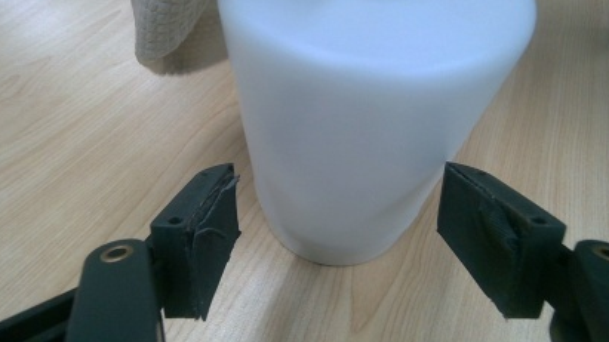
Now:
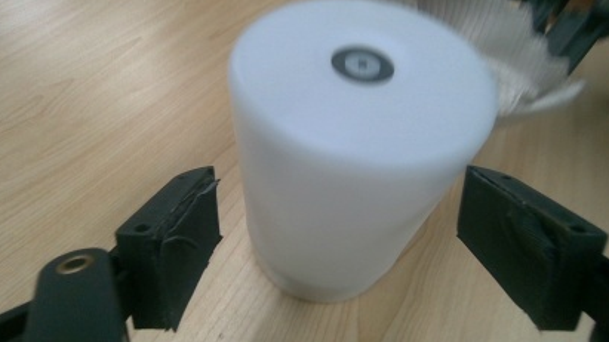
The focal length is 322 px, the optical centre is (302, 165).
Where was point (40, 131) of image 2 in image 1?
[17, 111]
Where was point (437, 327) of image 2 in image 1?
[438, 294]
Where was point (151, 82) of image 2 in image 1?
[132, 55]
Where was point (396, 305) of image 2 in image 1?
[392, 273]
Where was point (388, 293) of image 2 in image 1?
[384, 261]
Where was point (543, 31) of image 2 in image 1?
out of view
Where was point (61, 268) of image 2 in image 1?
on the gripper
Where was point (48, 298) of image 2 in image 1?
on the gripper
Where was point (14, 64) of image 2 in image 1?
out of view
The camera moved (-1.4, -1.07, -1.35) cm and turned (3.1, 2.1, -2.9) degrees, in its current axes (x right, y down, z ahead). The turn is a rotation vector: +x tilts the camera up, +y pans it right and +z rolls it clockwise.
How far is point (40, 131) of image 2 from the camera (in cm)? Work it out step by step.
Match in image 1: (17, 111)
Lens distortion: small
Corrected for the turn = (17, 111) rotated by (-3.1, -2.1, 2.9) degrees = (1, 112)
Parallax in x = 1 - 40 = -39 px
Pixels from centre = 1 - 302 = -301 px
Depth = (focal length · move right - pixels from centre · move ahead) / parallax = (322 · (-1.4) - (-301) · (-1.35)) / (-39) = (-450.8 - 406.35) / (-39) = -857.15 / (-39) = 22.0 cm
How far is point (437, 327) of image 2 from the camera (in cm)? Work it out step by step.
Match in image 1: (438, 294)
Lens distortion: small
Corrected for the turn = (438, 294) rotated by (-3.1, -2.1, 2.9) degrees = (420, 319)
Parallax in x = 420 - 437 = -17 px
Pixels from centre = 420 - 302 = 118 px
Depth = (focal length · move right - pixels from centre · move ahead) / parallax = (322 · (-1.4) - 118 · (-1.35)) / (-17) = (-450.8 - (-159.3)) / (-17) = -291.5 / (-17) = 17.1 cm
